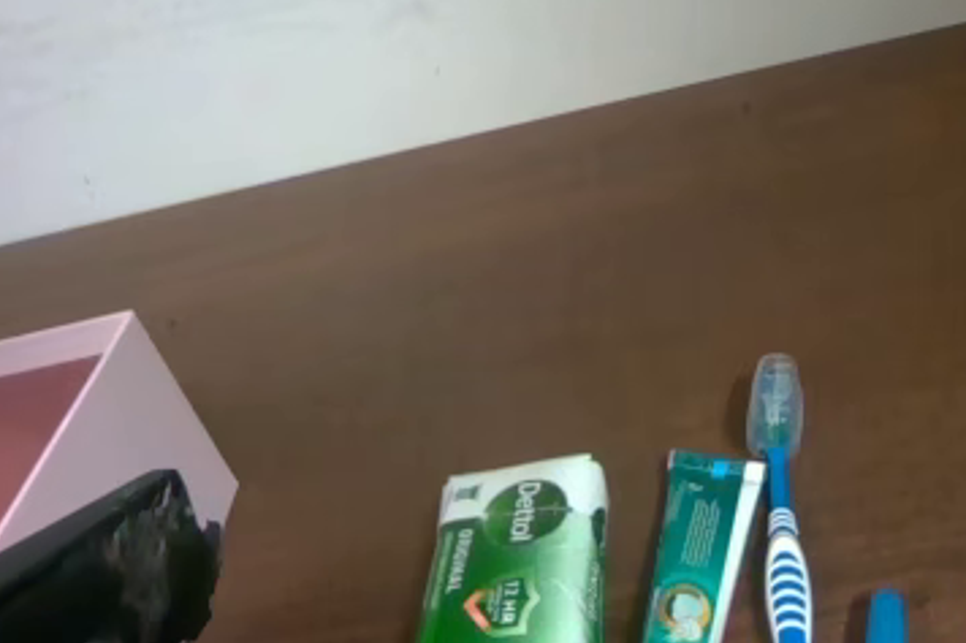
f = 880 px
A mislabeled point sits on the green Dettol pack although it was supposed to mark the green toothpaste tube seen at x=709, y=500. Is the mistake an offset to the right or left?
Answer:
left
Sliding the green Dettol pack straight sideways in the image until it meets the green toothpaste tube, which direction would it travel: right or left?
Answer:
right
